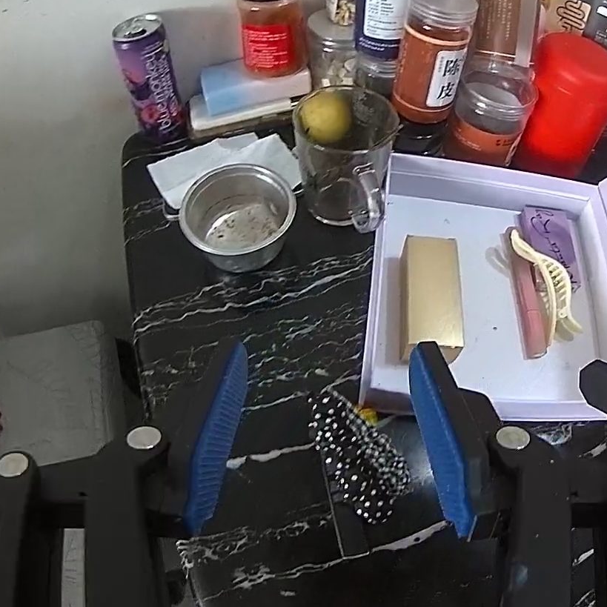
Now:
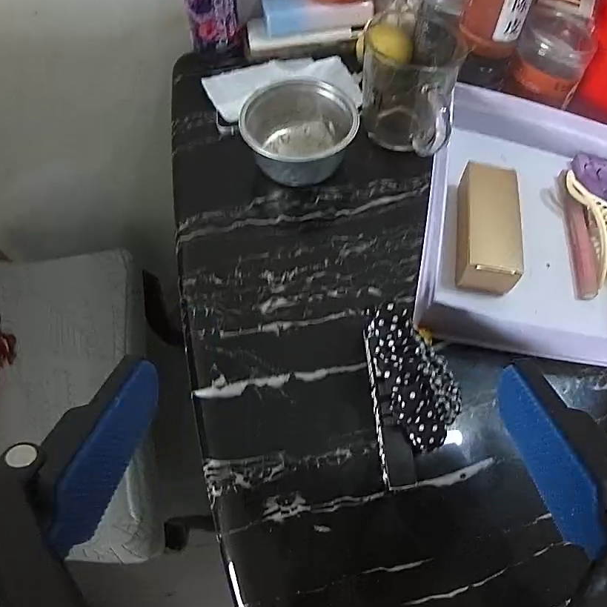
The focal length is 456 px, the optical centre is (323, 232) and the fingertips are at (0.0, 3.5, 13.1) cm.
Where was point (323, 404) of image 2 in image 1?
[278, 482]
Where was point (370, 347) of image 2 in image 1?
[312, 434]
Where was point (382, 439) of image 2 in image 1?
[334, 514]
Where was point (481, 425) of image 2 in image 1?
[430, 493]
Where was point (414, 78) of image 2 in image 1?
[347, 158]
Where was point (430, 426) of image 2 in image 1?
[376, 502]
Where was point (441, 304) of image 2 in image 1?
[384, 384]
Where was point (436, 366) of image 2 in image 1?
[378, 446]
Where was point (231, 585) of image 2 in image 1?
out of view
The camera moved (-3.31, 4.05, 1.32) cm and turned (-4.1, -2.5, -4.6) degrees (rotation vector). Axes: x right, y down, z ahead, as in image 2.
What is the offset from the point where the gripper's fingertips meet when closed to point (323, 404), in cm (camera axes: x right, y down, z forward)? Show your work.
In image 1: (278, 482)
Lens distortion: too large to triangulate
Estimated depth ≈ 29.8 cm
Right of the camera ≈ 0.0 cm
Down from the camera ≈ 11.9 cm
From the fingertips = (right, down, depth) − fingertips = (0.0, 11.9, 29.8) − (0.0, 3.5, 13.1) = (0.0, 8.4, 16.7) cm
Between the fingers? no
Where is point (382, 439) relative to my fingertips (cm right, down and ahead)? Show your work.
In image 1: (334, 514)
Lens distortion: too large to triangulate
Estimated depth ≈ 26.3 cm
Right of the camera ≈ 3.7 cm
Down from the camera ≈ 13.0 cm
From the fingertips = (right, down, depth) − fingertips = (3.7, 13.0, 26.3) − (0.0, 3.5, 13.1) = (3.7, 9.5, 13.2) cm
Between the fingers? no
